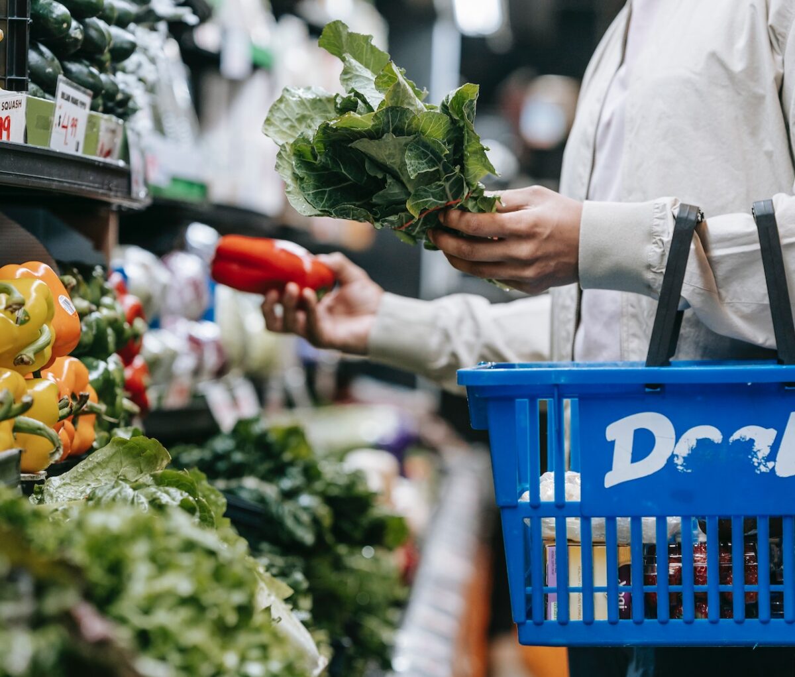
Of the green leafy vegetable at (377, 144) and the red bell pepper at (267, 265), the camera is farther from the red bell pepper.
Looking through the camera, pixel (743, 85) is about 4.8 ft away.
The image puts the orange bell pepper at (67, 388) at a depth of 4.4 ft.
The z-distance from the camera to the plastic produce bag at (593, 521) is 4.3 ft.
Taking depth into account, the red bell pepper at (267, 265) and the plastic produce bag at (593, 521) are 2.2 ft apart.
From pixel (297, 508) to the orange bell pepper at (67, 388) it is 1.8 ft.
